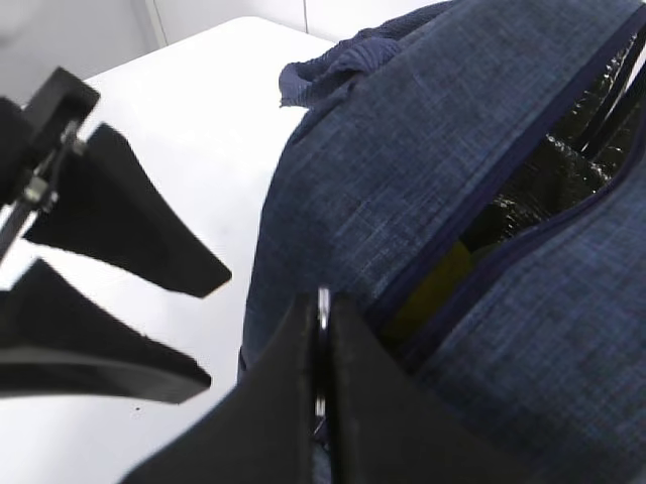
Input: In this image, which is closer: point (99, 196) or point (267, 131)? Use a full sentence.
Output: Of point (267, 131) and point (99, 196), the one nearer the lens is point (99, 196).
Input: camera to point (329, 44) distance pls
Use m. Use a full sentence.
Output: The distance between the lens and point (329, 44) is 0.653 m.
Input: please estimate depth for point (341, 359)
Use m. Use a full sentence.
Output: Point (341, 359) lies at roughly 0.088 m from the camera.
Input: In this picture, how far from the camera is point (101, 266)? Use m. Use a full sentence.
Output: The camera sees point (101, 266) at a depth of 0.402 m.
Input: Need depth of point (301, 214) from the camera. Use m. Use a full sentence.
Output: The distance from the camera to point (301, 214) is 0.138 m.
